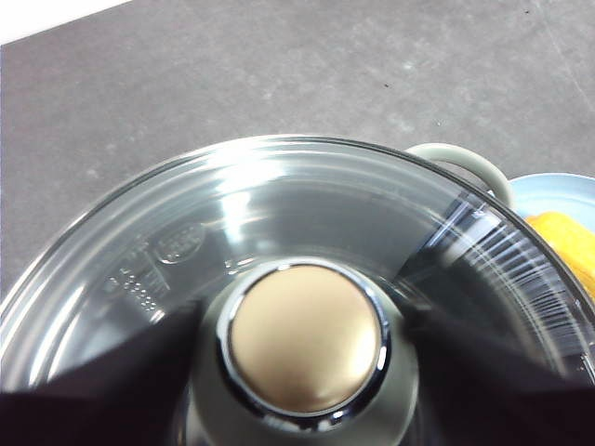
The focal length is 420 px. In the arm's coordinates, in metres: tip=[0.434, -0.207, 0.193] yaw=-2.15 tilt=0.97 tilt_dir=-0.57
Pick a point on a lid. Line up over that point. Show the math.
Lid: at (226, 208)
Where the gripper would land: (304, 308)
Error right in the image ~ -0.038 m
Error up in the image ~ 0.072 m
Image right, in the arm's axes = (cos(yaw), sin(yaw)) = (cos(-2.15), sin(-2.15)) = (-0.547, -0.837)
Image up, in the arm's axes = (-sin(yaw), cos(yaw)) = (0.837, -0.547)
Move = error right * image right + error up * image up = -0.038 * (-0.547, -0.837) + 0.072 * (0.837, -0.547) = (0.081, -0.008) m
New position = tip + move = (0.434, -0.207) + (0.081, -0.008) = (0.515, -0.215) m
Distance to move = sqrt(0.081**2 + (-0.008)**2) = 0.081 m
Lined up before the move (within 0.02 m)? 0.081 >= 0.02, so no
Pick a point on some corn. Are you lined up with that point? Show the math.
Corn: at (564, 234)
Where the gripper would land: (304, 308)
Error right in the image ~ 0.185 m
Error up in the image ~ 0.115 m
Image right, in the arm's axes = (cos(yaw), sin(yaw)) = (cos(-2.15), sin(-2.15)) = (-0.547, -0.837)
Image up, in the arm's axes = (-sin(yaw), cos(yaw)) = (0.837, -0.547)
Move = error right * image right + error up * image up = 0.185 * (-0.547, -0.837) + 0.115 * (0.837, -0.547) = (-0.005, -0.218) m
New position = tip + move = (0.434, -0.207) + (-0.005, -0.218) = (0.429, -0.425) m
Distance to move = sqrt((-0.005)**2 + (-0.218)**2) = 0.218 m
Lined up (within 0.02 m)? 0.218 >= 0.02, so no
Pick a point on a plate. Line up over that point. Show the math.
Plate: at (567, 194)
Where the gripper would land: (304, 308)
Error right in the image ~ 0.220 m
Error up in the image ~ 0.171 m
Image right, in the arm's axes = (cos(yaw), sin(yaw)) = (cos(-2.15), sin(-2.15)) = (-0.547, -0.837)
Image up, in the arm's axes = (-sin(yaw), cos(yaw)) = (0.837, -0.547)
Move = error right * image right + error up * image up = 0.220 * (-0.547, -0.837) + 0.171 * (0.837, -0.547) = (0.023, -0.278) m
New position = tip + move = (0.434, -0.207) + (0.023, -0.278) = (0.457, -0.485) m
Distance to move = sqrt(0.023**2 + (-0.278)**2) = 0.279 m
Lined up before the move (within 0.02 m)? 0.279 >= 0.02, so no
